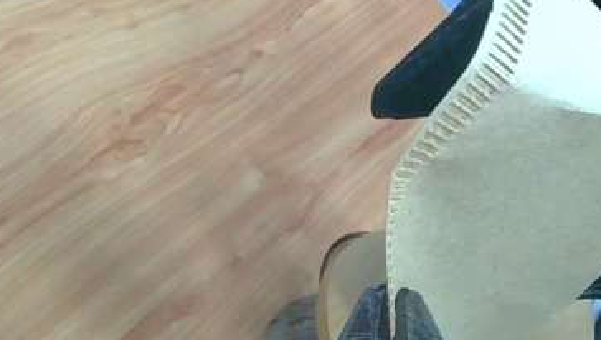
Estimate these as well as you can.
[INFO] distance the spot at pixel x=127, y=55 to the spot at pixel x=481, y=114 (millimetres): 427
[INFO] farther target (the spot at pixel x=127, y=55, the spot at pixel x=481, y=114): spot at pixel x=127, y=55
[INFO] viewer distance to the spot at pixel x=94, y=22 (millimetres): 514
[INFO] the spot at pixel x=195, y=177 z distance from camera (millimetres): 494
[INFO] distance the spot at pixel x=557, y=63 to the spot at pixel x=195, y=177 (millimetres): 394
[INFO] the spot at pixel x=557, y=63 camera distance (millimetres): 118
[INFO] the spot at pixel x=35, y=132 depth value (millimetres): 452
